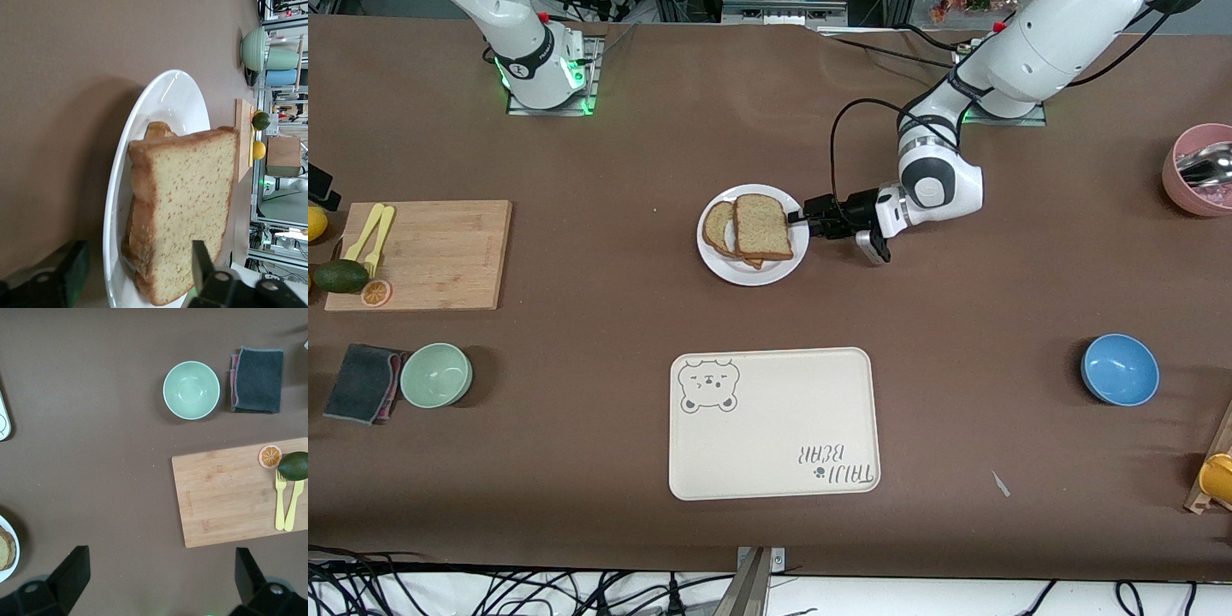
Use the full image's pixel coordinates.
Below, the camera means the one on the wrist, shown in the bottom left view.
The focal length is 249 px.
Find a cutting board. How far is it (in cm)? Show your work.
Pixel: (242, 494)
Opposite edges: (239, 446), (252, 538)
Size in pixels = sqrt((252 - 239)^2 + (538 - 446)^2) = 93 px
True size ≈ 23.8 cm
Depth = focal length * true size / size in pixels = 249 * 23.8 / 93 = 63.7 cm
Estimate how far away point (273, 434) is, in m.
0.596
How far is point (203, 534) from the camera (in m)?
0.628
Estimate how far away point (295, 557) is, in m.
0.658
